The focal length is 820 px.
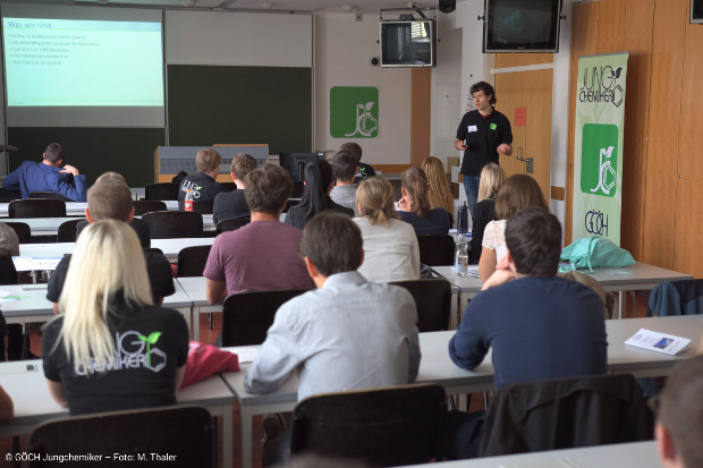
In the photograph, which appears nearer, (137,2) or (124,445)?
(124,445)

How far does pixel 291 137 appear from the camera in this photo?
40.5 ft

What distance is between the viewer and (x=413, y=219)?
532 cm

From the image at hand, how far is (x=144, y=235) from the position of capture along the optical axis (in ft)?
14.1

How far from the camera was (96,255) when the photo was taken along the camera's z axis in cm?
224

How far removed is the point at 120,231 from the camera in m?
2.28

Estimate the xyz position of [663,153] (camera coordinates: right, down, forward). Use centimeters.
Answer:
(267, -69, 697)

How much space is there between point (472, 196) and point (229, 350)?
617 cm

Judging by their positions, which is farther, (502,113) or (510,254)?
(502,113)

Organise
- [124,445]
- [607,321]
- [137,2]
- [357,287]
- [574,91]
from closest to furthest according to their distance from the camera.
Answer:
[124,445], [357,287], [607,321], [574,91], [137,2]

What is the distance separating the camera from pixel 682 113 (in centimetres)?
671

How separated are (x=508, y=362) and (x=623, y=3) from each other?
5.88m

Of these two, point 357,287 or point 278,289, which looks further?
point 278,289

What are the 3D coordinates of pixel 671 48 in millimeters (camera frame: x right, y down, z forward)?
(2659, -1543, 6781)

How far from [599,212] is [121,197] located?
5259 mm

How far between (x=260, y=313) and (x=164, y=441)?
1.38 m

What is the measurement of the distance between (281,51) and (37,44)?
3.38 m

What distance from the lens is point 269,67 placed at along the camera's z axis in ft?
39.7

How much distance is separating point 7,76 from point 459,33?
20.6ft

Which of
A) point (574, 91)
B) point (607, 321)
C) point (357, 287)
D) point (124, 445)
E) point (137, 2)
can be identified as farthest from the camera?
point (137, 2)

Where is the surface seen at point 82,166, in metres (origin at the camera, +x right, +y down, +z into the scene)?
(-3.78, -0.95, 11.46)

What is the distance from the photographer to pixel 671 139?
6855 millimetres

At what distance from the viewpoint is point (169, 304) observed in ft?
12.2
